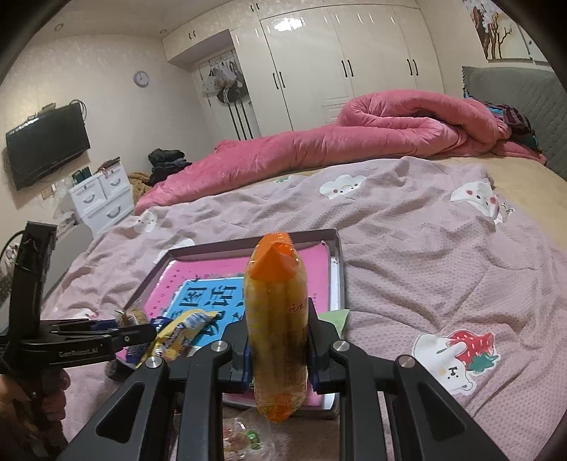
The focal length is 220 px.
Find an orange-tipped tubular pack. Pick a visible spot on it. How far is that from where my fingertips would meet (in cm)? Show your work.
Where the fingertips would meet: at (283, 308), depth ≈ 12.9 cm
Orange-tipped tubular pack: at (274, 277), depth ≈ 7.5 cm
Ahead = object depth - fingertip depth = 7.5 - 12.9 = -5.4 cm
Right of the fingertips ≈ -0.3 cm
Down from the fingertips ≈ -2.6 cm
Distance = √(ahead² + right² + down²) = √((-5.4)² + (-0.3)² + (-2.6)²) = 6.0 cm
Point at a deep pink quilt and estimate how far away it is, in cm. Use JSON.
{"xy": [396, 123], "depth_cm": 65.4}
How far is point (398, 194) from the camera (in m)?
0.344
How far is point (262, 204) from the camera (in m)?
0.458
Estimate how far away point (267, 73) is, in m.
1.919
